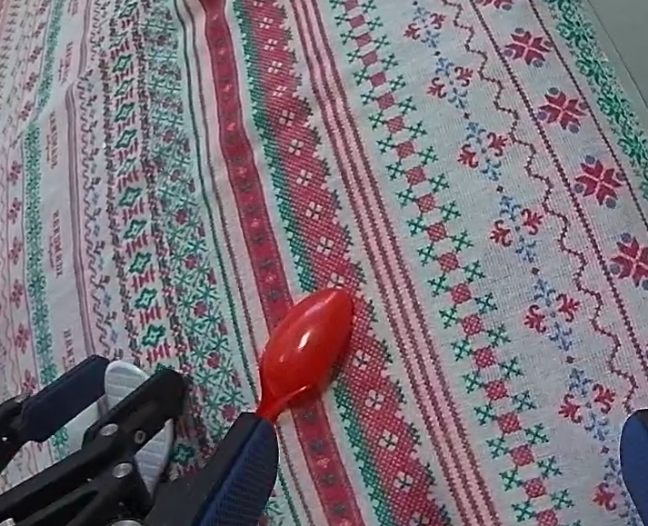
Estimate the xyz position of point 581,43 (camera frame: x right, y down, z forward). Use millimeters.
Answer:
(94, -85, 184)

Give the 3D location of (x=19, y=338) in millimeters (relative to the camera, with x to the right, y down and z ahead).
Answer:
(-193, 44, 310)

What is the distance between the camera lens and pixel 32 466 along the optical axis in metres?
0.288

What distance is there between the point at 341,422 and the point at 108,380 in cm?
11.7

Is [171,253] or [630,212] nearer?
[630,212]

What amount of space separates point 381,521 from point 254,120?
16.8 centimetres

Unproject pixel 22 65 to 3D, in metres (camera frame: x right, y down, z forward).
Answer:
(-0.261, -0.160, 0.400)

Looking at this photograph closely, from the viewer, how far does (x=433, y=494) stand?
6.85 inches

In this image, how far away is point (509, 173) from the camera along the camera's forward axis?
0.179 m

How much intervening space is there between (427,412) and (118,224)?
0.182 metres

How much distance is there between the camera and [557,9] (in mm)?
187

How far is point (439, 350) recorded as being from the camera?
0.596 feet

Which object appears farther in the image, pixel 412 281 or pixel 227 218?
pixel 227 218

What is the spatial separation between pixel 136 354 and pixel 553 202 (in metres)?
0.193

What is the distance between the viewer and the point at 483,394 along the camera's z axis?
0.171m

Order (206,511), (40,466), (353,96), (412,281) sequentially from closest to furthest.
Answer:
(206,511) → (412,281) → (353,96) → (40,466)

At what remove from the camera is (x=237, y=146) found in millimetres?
240

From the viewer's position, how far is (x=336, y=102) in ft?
0.724

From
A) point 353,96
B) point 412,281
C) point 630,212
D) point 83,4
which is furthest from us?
point 83,4

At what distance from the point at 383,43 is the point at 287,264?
97 mm

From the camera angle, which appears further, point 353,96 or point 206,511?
point 353,96

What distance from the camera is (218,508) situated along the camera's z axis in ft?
0.300

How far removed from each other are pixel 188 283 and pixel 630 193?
7.10 inches
